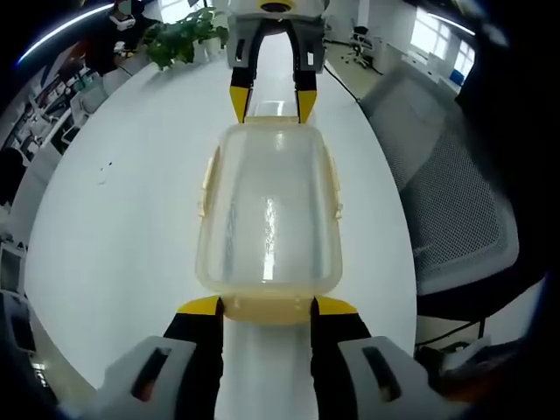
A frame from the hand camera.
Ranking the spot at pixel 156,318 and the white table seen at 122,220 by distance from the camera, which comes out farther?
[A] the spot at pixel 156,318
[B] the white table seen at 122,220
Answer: [B] the white table seen at 122,220
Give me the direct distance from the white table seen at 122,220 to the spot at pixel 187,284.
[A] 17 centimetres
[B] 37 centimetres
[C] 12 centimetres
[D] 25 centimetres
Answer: [A] 17 centimetres
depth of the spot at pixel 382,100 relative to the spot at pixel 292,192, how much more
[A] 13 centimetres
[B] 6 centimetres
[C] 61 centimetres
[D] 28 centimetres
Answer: [A] 13 centimetres
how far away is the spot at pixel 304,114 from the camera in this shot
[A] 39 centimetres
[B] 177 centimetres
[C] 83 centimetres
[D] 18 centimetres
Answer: [D] 18 centimetres
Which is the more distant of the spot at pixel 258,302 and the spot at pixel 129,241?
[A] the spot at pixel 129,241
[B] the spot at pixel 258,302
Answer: [A] the spot at pixel 129,241
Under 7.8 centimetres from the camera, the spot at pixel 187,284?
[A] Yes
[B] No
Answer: [B] No
